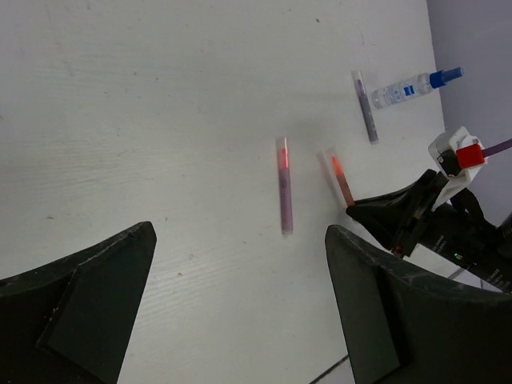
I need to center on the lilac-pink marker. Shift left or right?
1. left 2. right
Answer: 2
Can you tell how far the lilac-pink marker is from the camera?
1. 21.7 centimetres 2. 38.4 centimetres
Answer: 2
